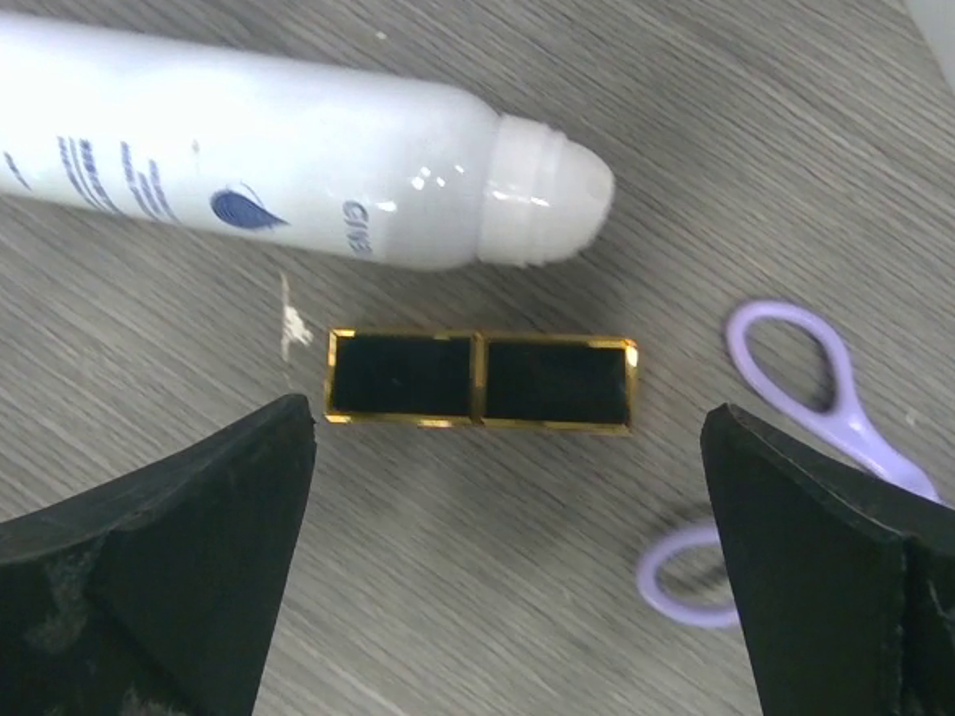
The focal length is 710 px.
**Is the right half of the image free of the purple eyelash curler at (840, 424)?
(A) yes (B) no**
B

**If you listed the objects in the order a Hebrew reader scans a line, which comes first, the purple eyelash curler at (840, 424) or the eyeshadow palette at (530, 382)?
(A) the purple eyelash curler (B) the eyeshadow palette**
A

